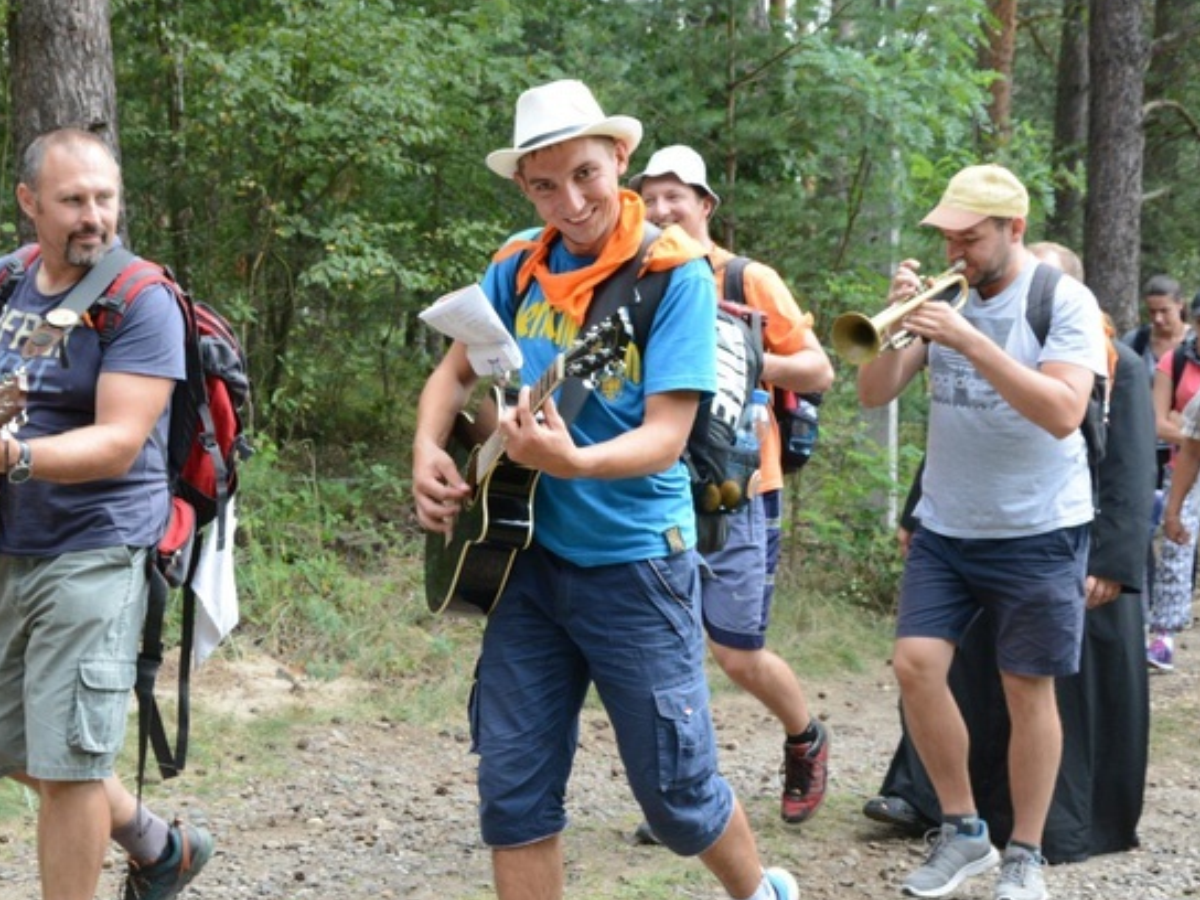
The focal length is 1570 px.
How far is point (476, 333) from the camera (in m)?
3.340
